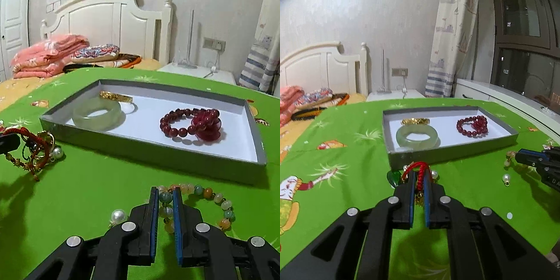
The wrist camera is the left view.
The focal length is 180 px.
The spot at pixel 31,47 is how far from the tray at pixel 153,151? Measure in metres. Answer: approximately 1.756 metres
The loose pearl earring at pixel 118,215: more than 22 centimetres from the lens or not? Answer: no
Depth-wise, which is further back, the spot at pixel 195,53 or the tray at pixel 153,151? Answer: the spot at pixel 195,53
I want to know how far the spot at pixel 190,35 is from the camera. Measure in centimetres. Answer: approximately 117.9 centimetres
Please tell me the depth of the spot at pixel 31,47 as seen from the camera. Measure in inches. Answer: approximately 49.8 inches
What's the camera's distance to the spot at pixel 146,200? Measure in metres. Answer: approximately 0.156 metres
